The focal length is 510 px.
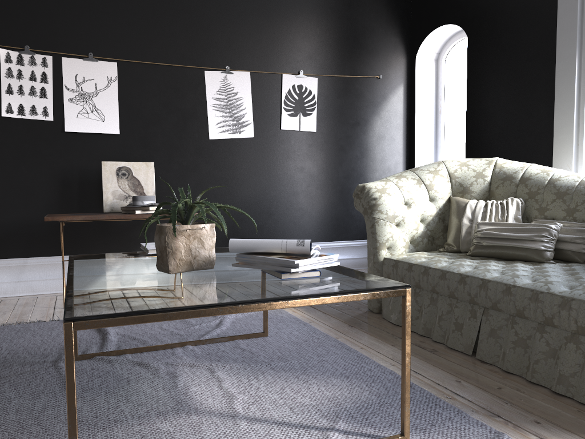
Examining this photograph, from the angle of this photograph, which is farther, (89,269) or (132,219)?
(132,219)

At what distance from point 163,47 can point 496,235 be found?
11.3ft

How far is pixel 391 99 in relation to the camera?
5781 mm

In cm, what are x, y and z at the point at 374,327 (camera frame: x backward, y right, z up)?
(-329, 53, -64)

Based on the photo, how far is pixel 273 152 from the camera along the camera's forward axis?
17.3 ft

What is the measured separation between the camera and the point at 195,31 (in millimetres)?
4863

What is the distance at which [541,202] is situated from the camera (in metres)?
3.46

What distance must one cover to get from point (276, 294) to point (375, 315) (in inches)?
84.9

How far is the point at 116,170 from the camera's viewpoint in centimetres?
439

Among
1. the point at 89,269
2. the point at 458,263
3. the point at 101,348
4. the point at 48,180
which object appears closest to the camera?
the point at 89,269

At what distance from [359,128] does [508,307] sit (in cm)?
348

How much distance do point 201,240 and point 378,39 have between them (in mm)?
4412

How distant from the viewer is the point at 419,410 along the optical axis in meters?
2.04

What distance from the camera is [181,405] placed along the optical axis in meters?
2.10

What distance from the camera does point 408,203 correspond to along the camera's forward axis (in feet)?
12.2

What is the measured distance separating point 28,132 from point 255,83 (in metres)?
2.15

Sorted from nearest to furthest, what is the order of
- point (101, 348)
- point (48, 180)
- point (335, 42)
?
point (101, 348), point (48, 180), point (335, 42)

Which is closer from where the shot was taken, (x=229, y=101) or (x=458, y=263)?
(x=458, y=263)

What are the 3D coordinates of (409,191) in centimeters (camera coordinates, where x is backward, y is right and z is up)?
(-376, 87, 29)

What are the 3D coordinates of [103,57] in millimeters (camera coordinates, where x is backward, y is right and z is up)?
(-4558, -1699, 1549)

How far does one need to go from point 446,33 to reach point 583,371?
442 centimetres

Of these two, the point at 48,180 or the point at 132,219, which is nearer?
the point at 132,219

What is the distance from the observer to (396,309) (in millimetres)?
3374
